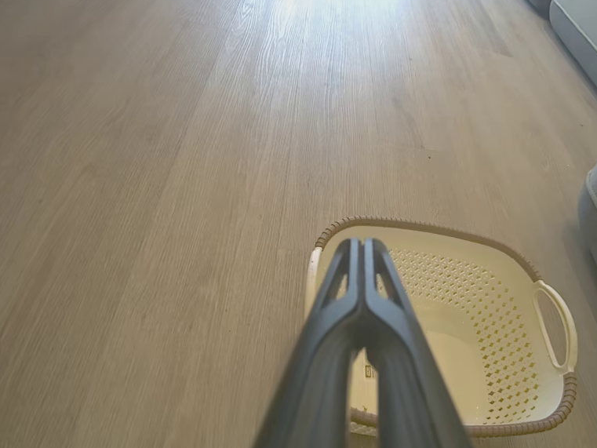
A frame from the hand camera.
* **camera-to-pixel (x=294, y=294) distance:** 56.8 centimetres
* **camera depth of pixel (x=104, y=250):** 58.0 centimetres
* **sensor-to-pixel (x=572, y=300) distance:** 61.4 centimetres
* **distance pixel (x=526, y=38) to pixel (x=294, y=294):** 141.4 centimetres
* **Euclidean pixel (x=104, y=250)–pixel (x=572, y=300):** 75.5 centimetres
* **pixel (x=552, y=180) depth:** 80.9 centimetres
* **est. distance pixel (x=503, y=203) to pixel (x=552, y=180):** 19.5 centimetres
* **pixel (x=526, y=38) camera range:** 131.1 centimetres
